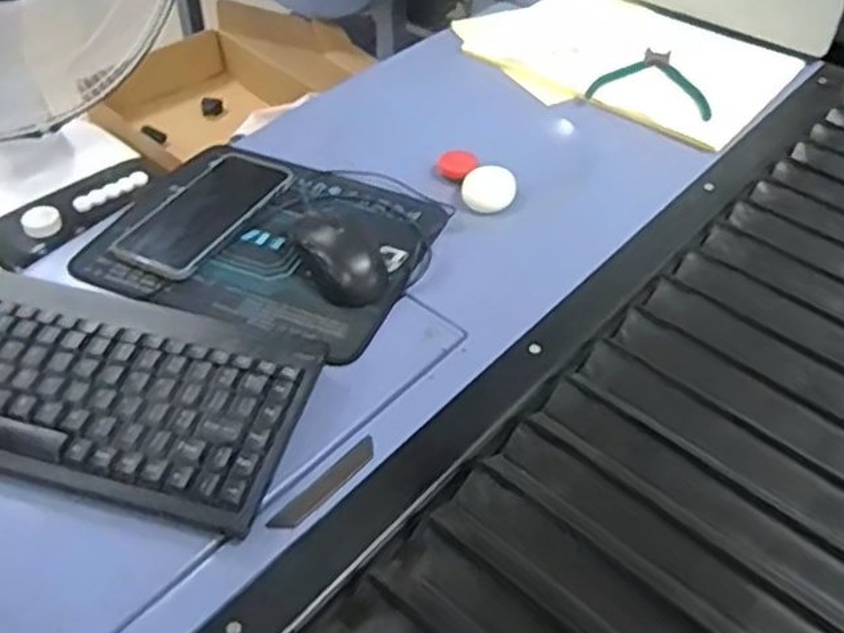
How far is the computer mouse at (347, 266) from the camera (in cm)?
62.9
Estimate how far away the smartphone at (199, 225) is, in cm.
68.0
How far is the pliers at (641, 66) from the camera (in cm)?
86.3
